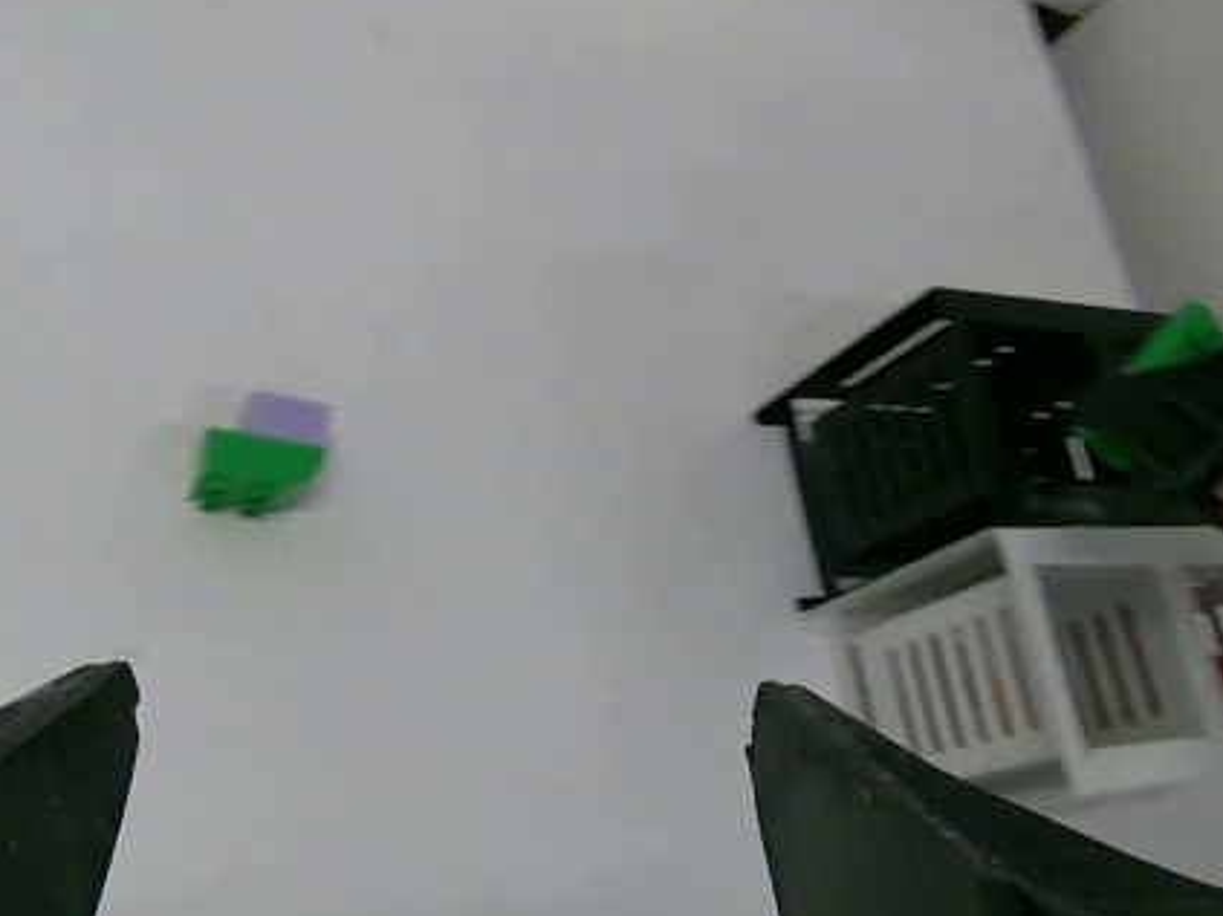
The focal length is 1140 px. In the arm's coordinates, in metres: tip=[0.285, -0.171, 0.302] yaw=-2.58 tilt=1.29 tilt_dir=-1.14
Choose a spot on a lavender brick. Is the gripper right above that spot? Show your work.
Lavender brick: at (273, 417)
Going straight down, the gripper lands at: (127, 897)
Error right in the image ≈ 0.029 m
Error up in the image ≈ 0.181 m
Image right, in the arm's axes = (cos(yaw), sin(yaw)) = (cos(-2.58), sin(-2.58)) = (-0.846, -0.533)
Image up, in the arm's axes = (-sin(yaw), cos(yaw)) = (0.533, -0.846)
Move = error right × image right + error up × image up = 0.029 × (-0.846, -0.533) + 0.181 × (0.533, -0.846) = (0.072, -0.169) m
New position = tip + move = (0.285, -0.171) + (0.072, -0.169) = (0.357, -0.340) m
Distance to move = √(0.072² + (-0.169)²) = 0.184 m
Lined up (within 0.02 m)? 0.184 ≥ 0.02, so no
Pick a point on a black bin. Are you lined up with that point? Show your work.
Black bin: at (929, 434)
Going straight down, the gripper lands at: (127, 897)
Error right in the image ≈ 0.299 m
Error up in the image ≈ 0.199 m
Image right, in the arm's axes = (cos(yaw), sin(yaw)) = (cos(-2.58), sin(-2.58)) = (-0.846, -0.533)
Image up, in the arm's axes = (-sin(yaw), cos(yaw)) = (0.533, -0.846)
Move = error right × image right + error up × image up = 0.299 × (-0.846, -0.533) + 0.199 × (0.533, -0.846) = (-0.147, -0.328) m
New position = tip + move = (0.285, -0.171) + (-0.147, -0.328) = (0.138, -0.499) m
Distance to move = √((-0.147)² + (-0.328)²) = 0.359 m
Lined up (within 0.02 m)? 0.359 ≥ 0.02, so no
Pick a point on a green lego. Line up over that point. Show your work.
Green lego: at (247, 475)
Going straight down, the gripper lands at: (127, 897)
Error right in the image ≈ 0.021 m
Error up in the image ≈ 0.153 m
Image right, in the arm's axes = (cos(yaw), sin(yaw)) = (cos(-2.58), sin(-2.58)) = (-0.846, -0.533)
Image up, in the arm's axes = (-sin(yaw), cos(yaw)) = (0.533, -0.846)
Move = error right × image right + error up × image up = 0.021 × (-0.846, -0.533) + 0.153 × (0.533, -0.846) = (0.064, -0.141) m
New position = tip + move = (0.285, -0.171) + (0.064, -0.141) = (0.349, -0.312) m
Distance to move = √(0.064² + (-0.141)²) = 0.155 m
Lined up already (within 0.02 m)? 0.155 ≥ 0.02, so no
